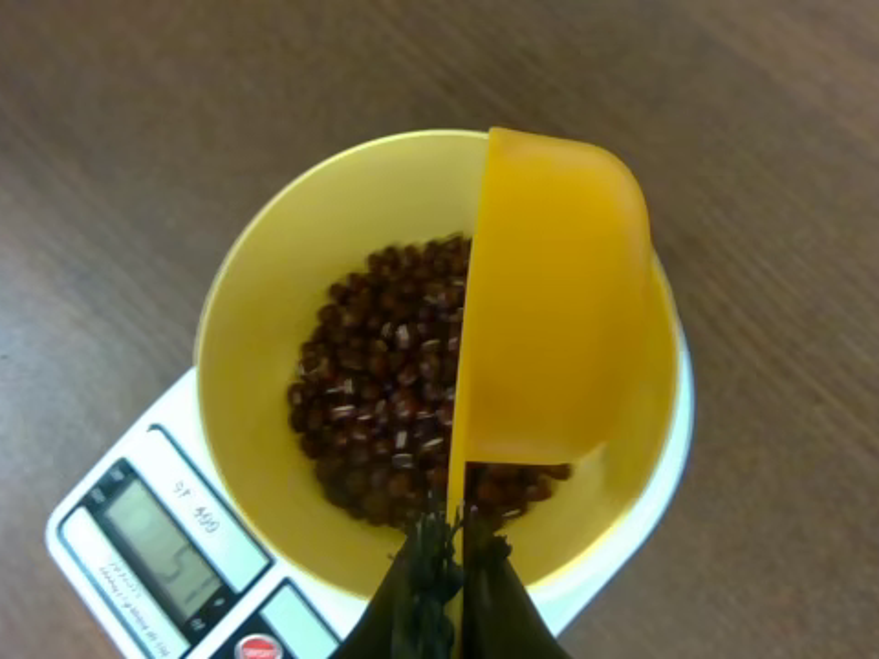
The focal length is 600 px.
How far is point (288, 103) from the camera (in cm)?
27.0
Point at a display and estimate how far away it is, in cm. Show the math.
Pixel: (189, 583)
Endpoints: (123, 491), (201, 604)
Size in pixels = √((201 − 123)² + (604 − 491)²) = 137 px
Actual size ≈ 4.9 cm
Depth = focal length × actual size ÷ size in pixels = 600 × 4.9 ÷ 137 = 21.5 cm
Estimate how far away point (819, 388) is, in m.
0.22
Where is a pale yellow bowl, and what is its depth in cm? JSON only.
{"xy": [392, 193], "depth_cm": 17.5}
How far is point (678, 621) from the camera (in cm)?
20.3
